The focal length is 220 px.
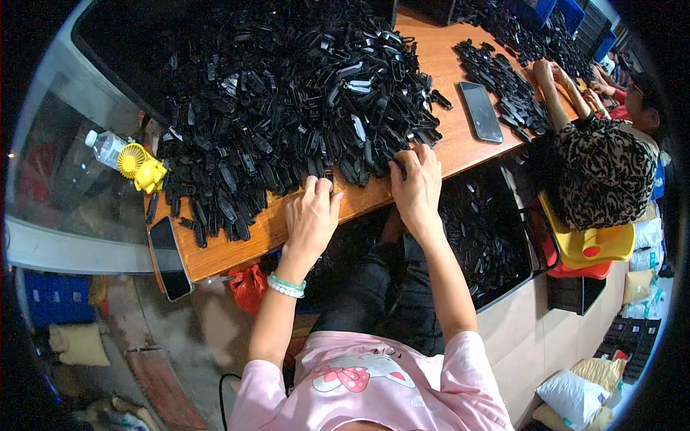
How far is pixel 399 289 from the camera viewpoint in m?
0.454

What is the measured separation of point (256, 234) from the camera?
0.359 metres

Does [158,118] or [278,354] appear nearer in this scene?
[278,354]

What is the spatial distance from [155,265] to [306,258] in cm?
36.3

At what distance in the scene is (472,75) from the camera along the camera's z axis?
15.76 inches

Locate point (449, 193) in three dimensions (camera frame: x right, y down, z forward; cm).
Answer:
(39.8, -7.8, 75.0)

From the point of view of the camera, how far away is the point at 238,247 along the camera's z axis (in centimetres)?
35.6

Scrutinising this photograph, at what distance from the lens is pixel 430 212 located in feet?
0.937

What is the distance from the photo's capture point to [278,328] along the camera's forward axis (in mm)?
296

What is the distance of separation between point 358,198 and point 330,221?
0.074 metres

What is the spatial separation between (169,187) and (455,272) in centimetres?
56.7

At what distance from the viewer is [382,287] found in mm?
470

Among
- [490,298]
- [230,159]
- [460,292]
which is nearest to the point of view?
[460,292]

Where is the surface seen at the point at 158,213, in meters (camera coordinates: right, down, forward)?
(-0.411, -0.001, 0.368)

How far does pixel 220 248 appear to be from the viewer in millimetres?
355

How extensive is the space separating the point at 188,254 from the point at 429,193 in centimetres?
44.1

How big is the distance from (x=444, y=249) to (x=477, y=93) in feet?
1.285

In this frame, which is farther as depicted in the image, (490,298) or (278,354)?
(490,298)

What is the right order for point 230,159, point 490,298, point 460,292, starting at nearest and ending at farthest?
1. point 460,292
2. point 230,159
3. point 490,298

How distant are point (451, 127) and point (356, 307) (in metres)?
0.444

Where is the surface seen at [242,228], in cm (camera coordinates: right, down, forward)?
(-17.0, 2.5, 35.2)

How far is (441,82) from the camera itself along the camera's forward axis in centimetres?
40.8
